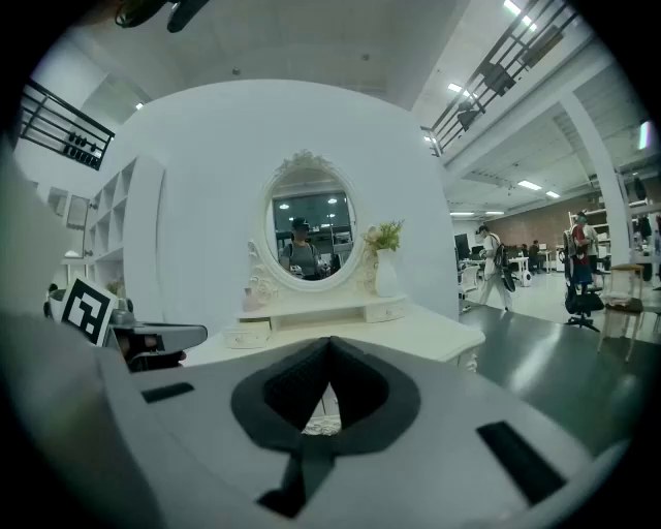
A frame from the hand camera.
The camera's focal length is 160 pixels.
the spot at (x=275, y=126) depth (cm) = 73.5
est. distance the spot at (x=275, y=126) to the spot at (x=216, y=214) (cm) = 63.3
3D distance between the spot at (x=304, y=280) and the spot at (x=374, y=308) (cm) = 33.6
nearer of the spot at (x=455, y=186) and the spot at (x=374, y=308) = spot at (x=374, y=308)
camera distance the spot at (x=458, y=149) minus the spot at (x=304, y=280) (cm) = 125.1
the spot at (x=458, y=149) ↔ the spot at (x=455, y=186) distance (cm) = 70.5
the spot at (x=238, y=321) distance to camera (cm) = 59.7
